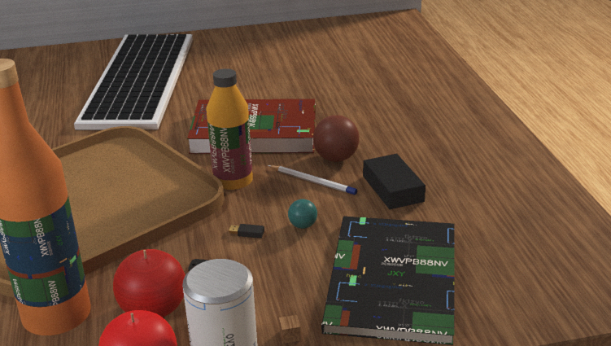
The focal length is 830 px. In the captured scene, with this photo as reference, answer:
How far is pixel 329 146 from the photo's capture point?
116.3 centimetres

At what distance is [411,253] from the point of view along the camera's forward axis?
3.245ft

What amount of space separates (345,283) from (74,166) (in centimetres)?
47.6

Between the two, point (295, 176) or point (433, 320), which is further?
point (295, 176)

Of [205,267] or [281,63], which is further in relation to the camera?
[281,63]

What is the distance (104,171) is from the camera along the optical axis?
3.896 ft

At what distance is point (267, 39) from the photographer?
5.236 ft

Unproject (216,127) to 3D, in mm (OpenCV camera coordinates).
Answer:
(-117, -60, 1097)

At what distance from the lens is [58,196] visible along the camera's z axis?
0.84 meters

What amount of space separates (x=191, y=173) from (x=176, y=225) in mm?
137

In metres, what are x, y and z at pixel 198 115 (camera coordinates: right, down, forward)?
(-0.165, -0.089, 1.279)

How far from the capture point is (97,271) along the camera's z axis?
3.269 feet

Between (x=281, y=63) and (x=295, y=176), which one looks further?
(x=281, y=63)

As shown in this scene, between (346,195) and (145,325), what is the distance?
1.301 feet

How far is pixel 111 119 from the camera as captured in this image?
129.7 centimetres

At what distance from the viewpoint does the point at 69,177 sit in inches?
46.31

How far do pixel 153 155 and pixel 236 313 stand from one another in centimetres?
50.2
